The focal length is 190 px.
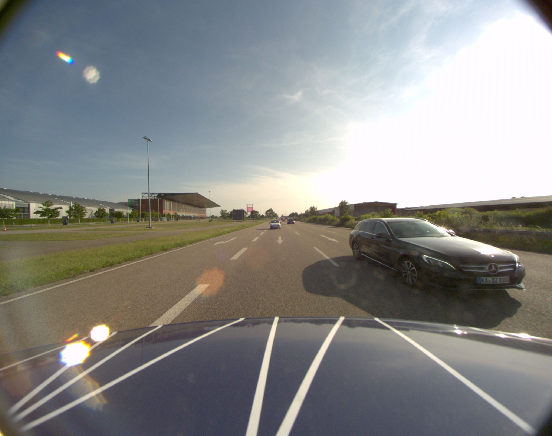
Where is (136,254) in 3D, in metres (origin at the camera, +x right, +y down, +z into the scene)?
(-7.49, 1.80, 10.33)

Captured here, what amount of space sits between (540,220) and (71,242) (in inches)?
2169

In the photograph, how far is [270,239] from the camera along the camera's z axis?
15.2m

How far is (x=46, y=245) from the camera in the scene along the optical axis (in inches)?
738

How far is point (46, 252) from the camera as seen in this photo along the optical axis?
15313 mm

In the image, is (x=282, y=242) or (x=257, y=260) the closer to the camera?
(x=257, y=260)

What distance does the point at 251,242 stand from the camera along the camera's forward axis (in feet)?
45.8

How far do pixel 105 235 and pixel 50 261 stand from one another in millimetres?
23576

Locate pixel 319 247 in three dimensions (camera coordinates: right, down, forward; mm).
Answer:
(2339, 1498, 10793)

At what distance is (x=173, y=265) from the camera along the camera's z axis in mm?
7472

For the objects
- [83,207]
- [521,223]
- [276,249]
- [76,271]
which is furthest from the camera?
[83,207]

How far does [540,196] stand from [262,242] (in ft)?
283

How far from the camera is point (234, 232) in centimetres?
2511

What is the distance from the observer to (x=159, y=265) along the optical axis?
7.51 meters

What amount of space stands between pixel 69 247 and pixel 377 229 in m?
25.0

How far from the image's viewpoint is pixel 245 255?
9.03 meters

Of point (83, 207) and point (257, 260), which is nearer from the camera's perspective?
point (257, 260)

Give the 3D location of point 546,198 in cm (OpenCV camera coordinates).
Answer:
(6932, -563, 4991)

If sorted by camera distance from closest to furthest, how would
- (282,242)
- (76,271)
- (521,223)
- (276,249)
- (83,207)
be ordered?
1. (76,271)
2. (276,249)
3. (282,242)
4. (521,223)
5. (83,207)

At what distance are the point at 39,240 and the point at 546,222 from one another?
59.4m

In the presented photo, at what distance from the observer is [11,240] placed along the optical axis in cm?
2137

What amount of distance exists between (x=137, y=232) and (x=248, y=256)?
3400cm

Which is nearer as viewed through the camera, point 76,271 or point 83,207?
point 76,271
